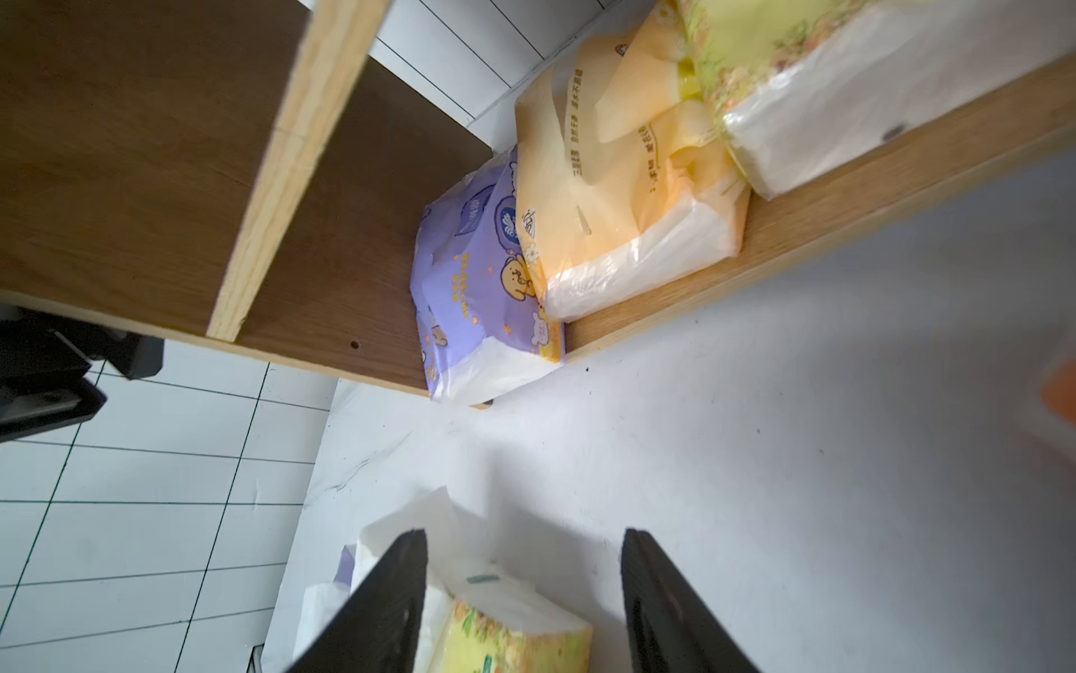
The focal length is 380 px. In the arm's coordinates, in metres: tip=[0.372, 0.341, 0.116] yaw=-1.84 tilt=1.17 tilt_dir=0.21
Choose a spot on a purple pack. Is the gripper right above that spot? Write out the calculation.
Purple pack: pixel (491, 342)
Where the gripper would land: (704, 555)
Gap right in the image: about -0.053 m
Gap up in the image: about 0.084 m
Image right, in the arm's axes = (cos(yaw), sin(yaw)) = (cos(-1.84), sin(-1.84)) = (-0.266, -0.964)
Image up, in the arm's axes = (-sin(yaw), cos(yaw)) = (0.964, -0.266)
Move = gap right * image right + gap up * image up = -0.053 * (-0.266, -0.964) + 0.084 * (0.964, -0.266) = (0.095, 0.029) m
Goal = tip + move = (0.372, 0.341) + (0.095, 0.029) = (0.467, 0.370) m
Distance to move = sqrt(0.095^2 + 0.029^2) = 0.099 m
Lined up (within 0.02 m)? 0.099 >= 0.02, so no
